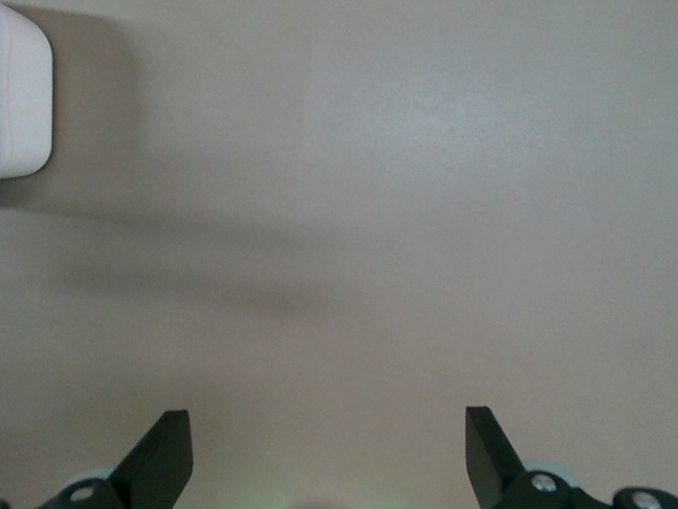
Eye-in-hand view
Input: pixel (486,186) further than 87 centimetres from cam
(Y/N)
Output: N
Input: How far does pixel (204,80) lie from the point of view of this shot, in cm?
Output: It's roughly 60.2 centimetres from the lens.
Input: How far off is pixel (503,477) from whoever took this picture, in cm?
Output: About 11.3 centimetres from the camera.
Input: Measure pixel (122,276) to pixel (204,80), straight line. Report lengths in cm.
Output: I get 29.0 centimetres.
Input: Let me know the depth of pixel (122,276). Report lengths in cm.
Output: It's roughly 65.7 centimetres from the lens.
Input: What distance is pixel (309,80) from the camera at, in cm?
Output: The camera is 59.6 centimetres from pixel (309,80).
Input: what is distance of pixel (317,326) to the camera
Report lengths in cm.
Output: It's about 65.9 centimetres away.
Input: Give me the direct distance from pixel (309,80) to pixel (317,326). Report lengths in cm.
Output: Estimated: 33.0 centimetres.
